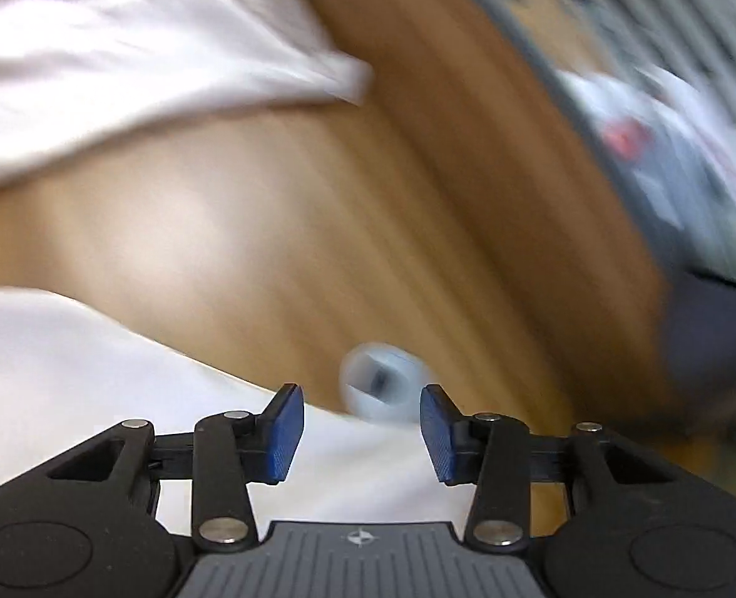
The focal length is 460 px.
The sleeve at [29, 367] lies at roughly 7.5 in from the camera.
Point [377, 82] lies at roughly 14.3 in from the camera.
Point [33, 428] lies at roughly 7.0 in from the camera.
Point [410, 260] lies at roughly 13.0 in from the camera.
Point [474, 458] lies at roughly 3.6 in from the camera.
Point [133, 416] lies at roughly 8.2 in from the camera.
